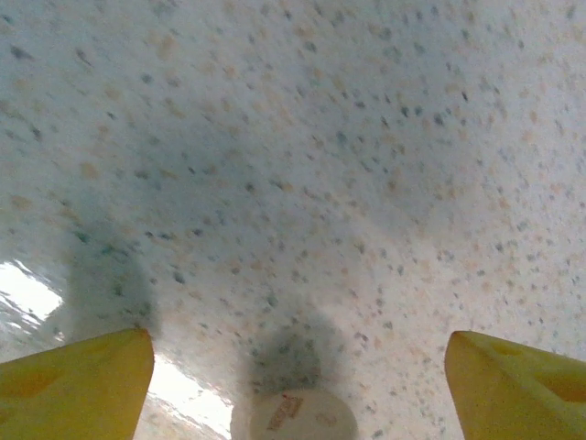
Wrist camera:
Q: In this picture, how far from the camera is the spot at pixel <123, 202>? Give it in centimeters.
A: 9.2 cm
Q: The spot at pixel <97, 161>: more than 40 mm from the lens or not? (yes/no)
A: Yes
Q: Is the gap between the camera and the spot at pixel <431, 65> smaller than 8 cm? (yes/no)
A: No
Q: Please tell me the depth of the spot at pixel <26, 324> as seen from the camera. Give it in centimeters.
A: 9.2 cm
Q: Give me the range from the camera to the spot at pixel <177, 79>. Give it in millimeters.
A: 89 mm
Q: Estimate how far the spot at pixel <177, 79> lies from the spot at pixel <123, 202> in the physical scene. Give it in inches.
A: 1.3 in
